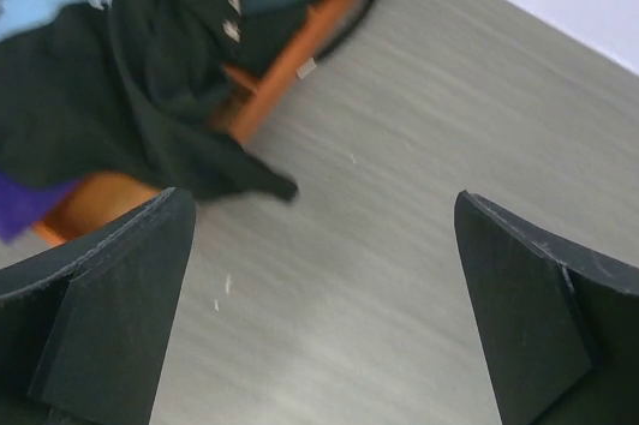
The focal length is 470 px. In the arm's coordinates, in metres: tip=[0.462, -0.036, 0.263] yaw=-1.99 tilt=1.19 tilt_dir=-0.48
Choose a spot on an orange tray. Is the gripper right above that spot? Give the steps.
Orange tray: pixel (106, 195)
Spot straight below the gripper: (281, 261)
Offset right in the picture ≈ -0.140 m
Offset up in the picture ≈ 0.051 m
Picture right, in the arm's axes = (cos(yaw), sin(yaw)) = (cos(-1.99), sin(-1.99)) = (-0.407, -0.913)
Picture up, in the arm's axes = (-sin(yaw), cos(yaw)) = (0.913, -0.407)
Move = offset right · picture right + offset up · picture up = -0.140 · (-0.407, -0.913) + 0.051 · (0.913, -0.407) = (0.104, 0.107) m
Goal = tip + move = (0.462, -0.036) + (0.104, 0.107) = (0.566, 0.071) m
Length of the move = √(0.104² + 0.107²) = 0.149 m
Lined up (within 0.02 m)? 0.149 ≥ 0.02, so no
